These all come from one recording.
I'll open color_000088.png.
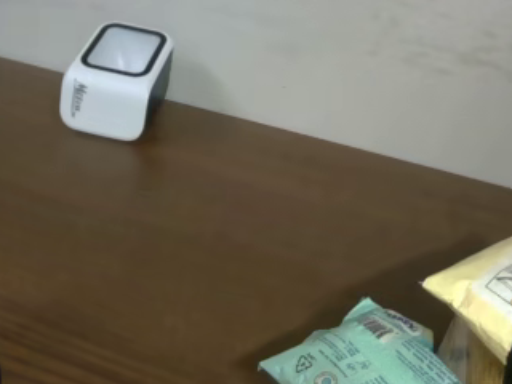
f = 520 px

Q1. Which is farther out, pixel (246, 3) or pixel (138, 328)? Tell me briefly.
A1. I'd go with pixel (246, 3).

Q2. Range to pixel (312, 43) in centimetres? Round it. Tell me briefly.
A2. Approximately 59 centimeters.

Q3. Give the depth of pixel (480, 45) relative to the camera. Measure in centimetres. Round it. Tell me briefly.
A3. It's roughly 55 centimeters from the lens.

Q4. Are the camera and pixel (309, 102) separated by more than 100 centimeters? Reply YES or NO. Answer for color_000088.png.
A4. NO

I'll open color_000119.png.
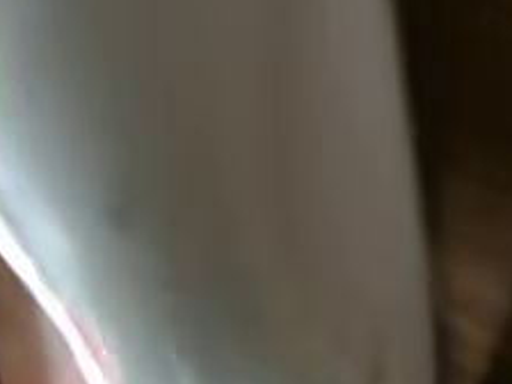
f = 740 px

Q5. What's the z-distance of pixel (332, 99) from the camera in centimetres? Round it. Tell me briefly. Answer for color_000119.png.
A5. Roughly 7 centimeters.

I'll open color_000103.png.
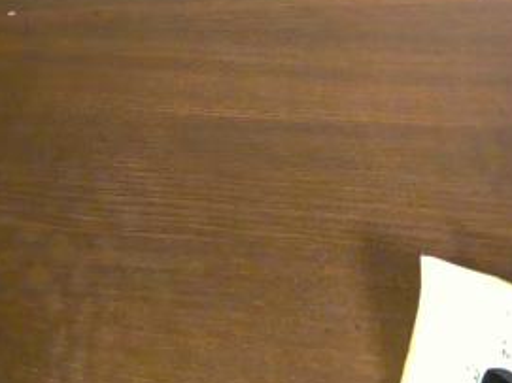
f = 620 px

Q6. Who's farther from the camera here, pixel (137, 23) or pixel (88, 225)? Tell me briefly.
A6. Pixel (137, 23), I'd say.

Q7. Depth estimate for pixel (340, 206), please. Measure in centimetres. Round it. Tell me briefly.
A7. Somewhere near 46 centimeters.

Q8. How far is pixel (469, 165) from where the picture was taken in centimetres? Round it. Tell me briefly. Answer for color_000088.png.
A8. Maybe 61 centimeters.

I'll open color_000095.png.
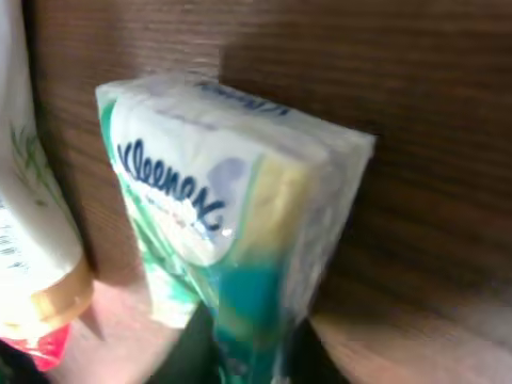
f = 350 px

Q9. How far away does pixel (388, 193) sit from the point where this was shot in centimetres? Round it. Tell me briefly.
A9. It's about 7 centimeters away.

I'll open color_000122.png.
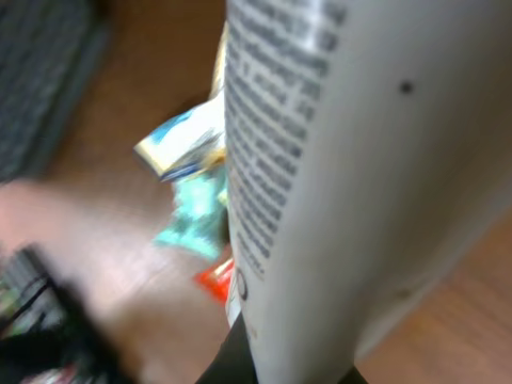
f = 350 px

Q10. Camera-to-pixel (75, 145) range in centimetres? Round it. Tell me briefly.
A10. About 61 centimeters from the camera.

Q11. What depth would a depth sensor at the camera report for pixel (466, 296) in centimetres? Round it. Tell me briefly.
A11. Roughly 29 centimeters.

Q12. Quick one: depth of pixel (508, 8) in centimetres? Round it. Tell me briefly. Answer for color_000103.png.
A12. Looks like 53 centimeters.

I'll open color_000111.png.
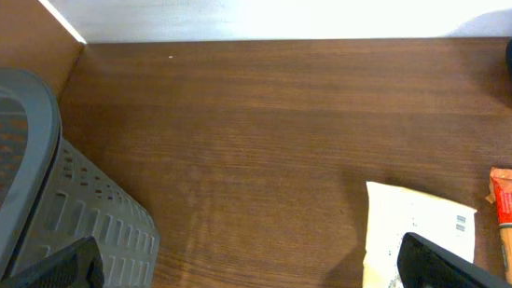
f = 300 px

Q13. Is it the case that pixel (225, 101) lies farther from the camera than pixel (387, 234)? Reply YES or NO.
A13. YES

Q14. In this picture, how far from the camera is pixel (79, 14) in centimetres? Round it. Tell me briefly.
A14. Estimated at 59 centimeters.

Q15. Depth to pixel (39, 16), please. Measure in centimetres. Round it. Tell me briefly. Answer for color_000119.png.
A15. I'd say 8 centimeters.

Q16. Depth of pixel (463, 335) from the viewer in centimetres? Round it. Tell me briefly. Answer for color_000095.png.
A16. Around 7 centimeters.

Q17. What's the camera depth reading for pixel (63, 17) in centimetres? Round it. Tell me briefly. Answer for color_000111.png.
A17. Estimated at 60 centimeters.

